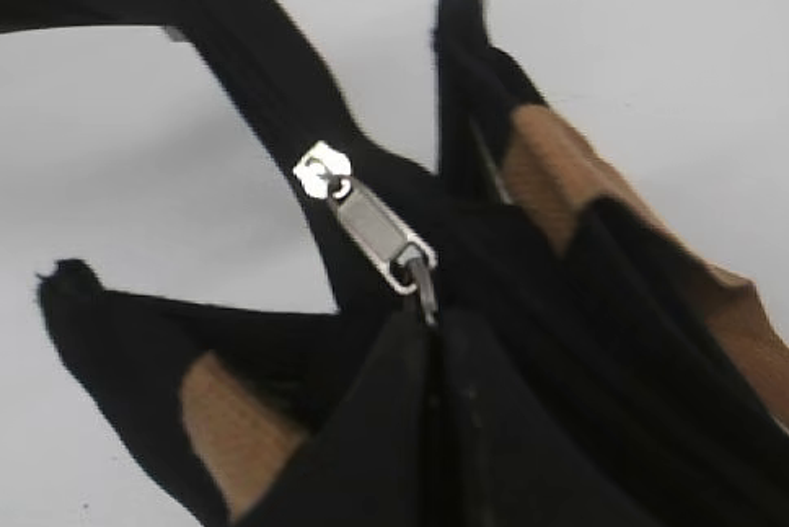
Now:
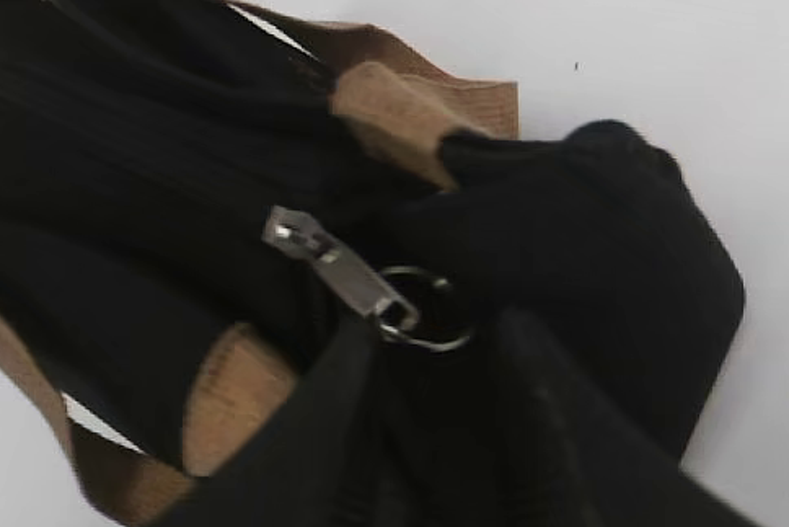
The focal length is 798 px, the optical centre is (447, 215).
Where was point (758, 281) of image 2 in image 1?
out of view
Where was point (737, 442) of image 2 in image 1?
out of view
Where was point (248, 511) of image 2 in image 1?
on the gripper
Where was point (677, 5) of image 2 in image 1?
out of view
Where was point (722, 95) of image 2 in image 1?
out of view
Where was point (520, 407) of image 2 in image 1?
on the gripper
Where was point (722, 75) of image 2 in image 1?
out of view
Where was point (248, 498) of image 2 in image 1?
on the gripper
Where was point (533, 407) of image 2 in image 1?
on the gripper
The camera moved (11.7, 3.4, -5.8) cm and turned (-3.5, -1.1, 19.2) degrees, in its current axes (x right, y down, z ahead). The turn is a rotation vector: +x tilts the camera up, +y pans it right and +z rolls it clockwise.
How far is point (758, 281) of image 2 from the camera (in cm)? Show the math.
In image 1: out of view, so can't triangulate
Depth ≈ 31.2 cm
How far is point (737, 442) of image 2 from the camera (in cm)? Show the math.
In image 1: out of view, so can't triangulate
Depth ≈ 29.6 cm
